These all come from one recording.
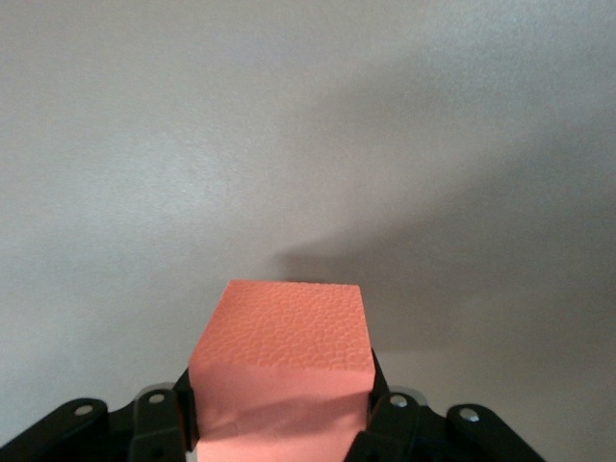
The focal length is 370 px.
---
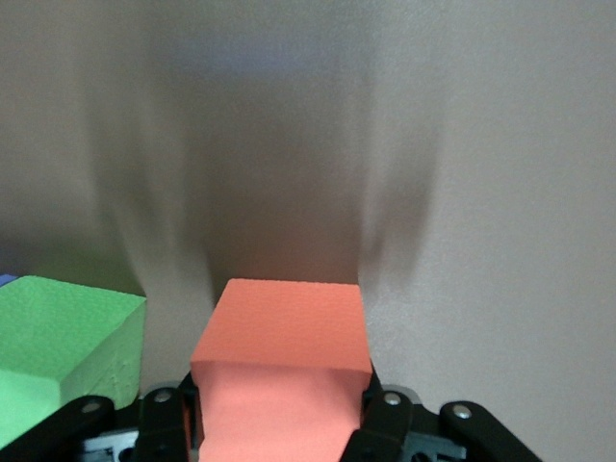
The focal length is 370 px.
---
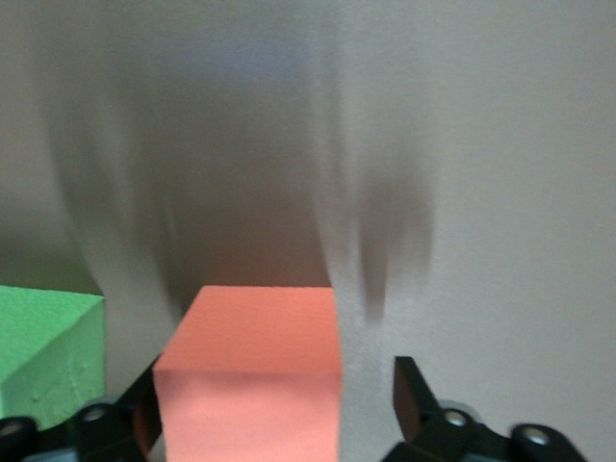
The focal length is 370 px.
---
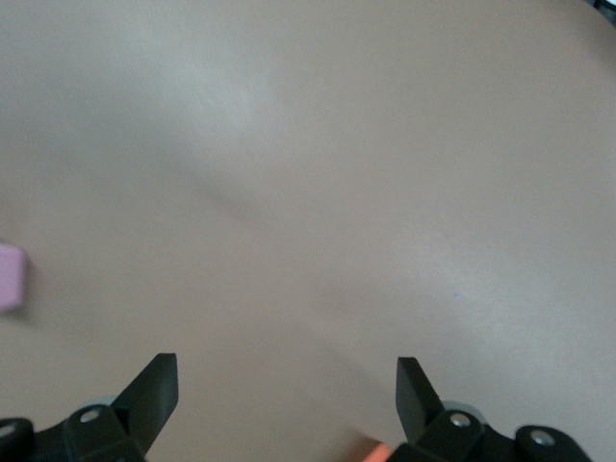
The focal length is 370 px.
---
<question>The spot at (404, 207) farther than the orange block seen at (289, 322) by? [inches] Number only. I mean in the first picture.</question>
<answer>2.2</answer>
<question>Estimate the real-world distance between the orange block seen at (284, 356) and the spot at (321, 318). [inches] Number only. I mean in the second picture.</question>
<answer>1.0</answer>
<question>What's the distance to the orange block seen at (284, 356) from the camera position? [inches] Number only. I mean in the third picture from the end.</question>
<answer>4.8</answer>
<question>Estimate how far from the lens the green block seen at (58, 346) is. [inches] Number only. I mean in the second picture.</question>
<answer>5.4</answer>
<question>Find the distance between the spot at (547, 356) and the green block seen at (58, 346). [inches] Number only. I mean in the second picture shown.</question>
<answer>8.3</answer>
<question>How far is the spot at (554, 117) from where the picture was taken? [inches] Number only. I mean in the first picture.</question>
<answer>7.2</answer>
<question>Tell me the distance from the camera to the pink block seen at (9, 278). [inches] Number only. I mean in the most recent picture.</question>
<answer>15.1</answer>
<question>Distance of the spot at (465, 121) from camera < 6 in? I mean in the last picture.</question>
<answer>no</answer>
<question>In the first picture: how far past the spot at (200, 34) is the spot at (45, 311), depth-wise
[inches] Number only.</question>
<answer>1.8</answer>
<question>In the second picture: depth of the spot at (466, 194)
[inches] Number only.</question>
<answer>6.1</answer>
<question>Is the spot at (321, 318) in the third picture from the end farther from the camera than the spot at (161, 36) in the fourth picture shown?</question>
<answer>no</answer>
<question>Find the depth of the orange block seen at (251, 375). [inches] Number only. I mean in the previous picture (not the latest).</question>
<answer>4.4</answer>
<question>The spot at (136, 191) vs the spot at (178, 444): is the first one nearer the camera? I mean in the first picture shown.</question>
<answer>no</answer>
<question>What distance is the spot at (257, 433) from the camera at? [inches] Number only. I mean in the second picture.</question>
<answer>5.0</answer>
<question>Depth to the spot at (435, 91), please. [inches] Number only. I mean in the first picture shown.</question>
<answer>7.3</answer>
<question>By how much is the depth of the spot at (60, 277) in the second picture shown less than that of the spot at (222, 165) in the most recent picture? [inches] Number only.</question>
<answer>8.0</answer>
